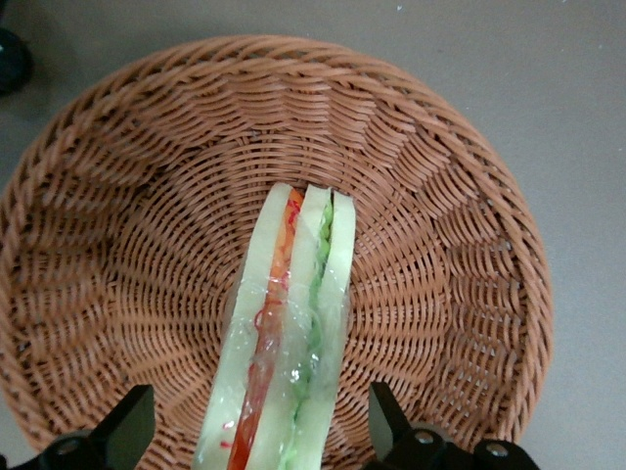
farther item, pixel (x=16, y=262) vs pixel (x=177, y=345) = Pixel (x=177, y=345)
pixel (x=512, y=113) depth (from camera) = 0.221 metres
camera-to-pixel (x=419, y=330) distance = 0.231 metres
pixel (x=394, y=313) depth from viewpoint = 0.229 metres
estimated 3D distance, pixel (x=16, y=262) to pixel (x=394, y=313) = 0.207 metres
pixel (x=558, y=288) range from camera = 0.241 metres
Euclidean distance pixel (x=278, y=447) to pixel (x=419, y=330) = 0.125 metres
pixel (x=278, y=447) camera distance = 0.134 metres
